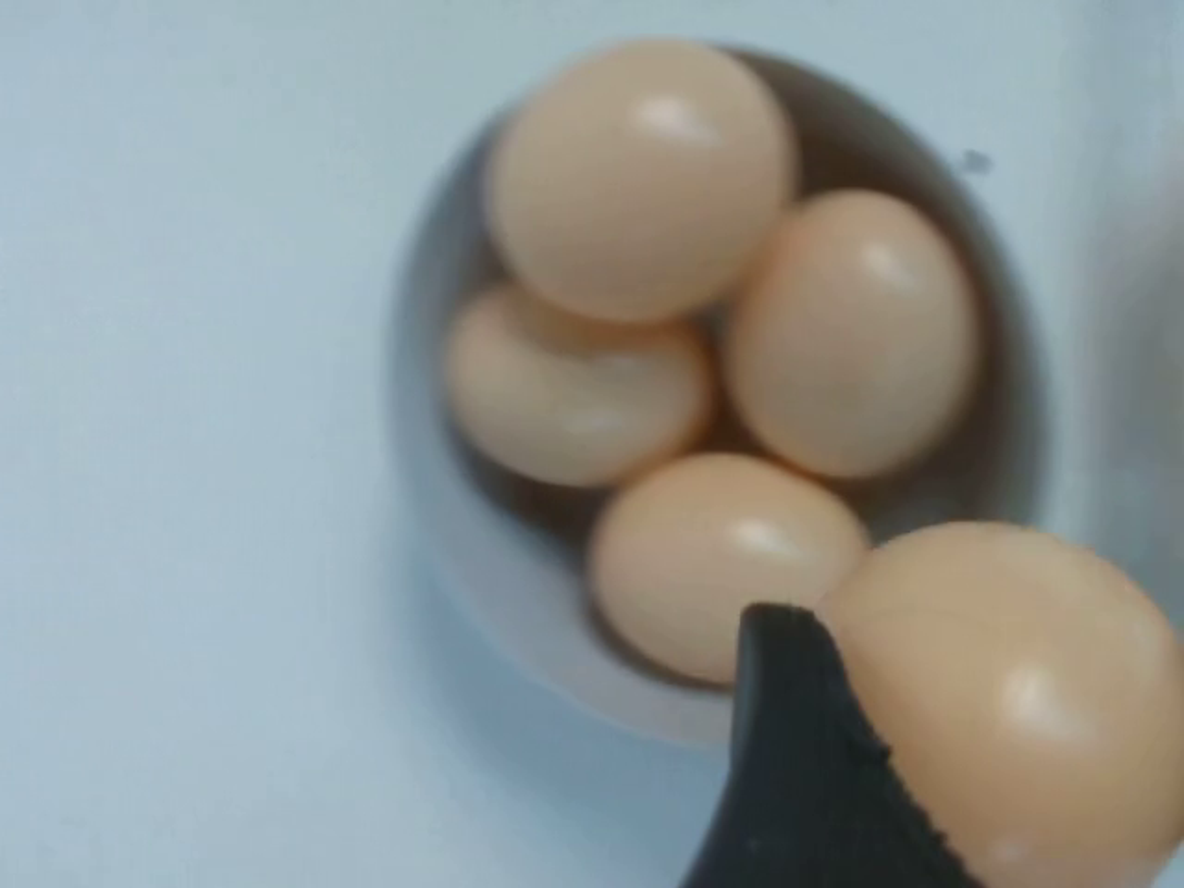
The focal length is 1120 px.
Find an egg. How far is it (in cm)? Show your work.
Pixel: (642, 174)
Edge pixels: (533, 288), (750, 71)
Size in the image = √((750 − 533)² + (288 − 71)²) = 307 px
Real size ≈ 5.2 cm
Distance = focal length × real size ÷ size in the image = 1120 × 5.2 ÷ 307 = 19.0 cm
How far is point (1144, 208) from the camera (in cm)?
22.8
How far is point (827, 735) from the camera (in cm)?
8.5
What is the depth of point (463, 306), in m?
0.229
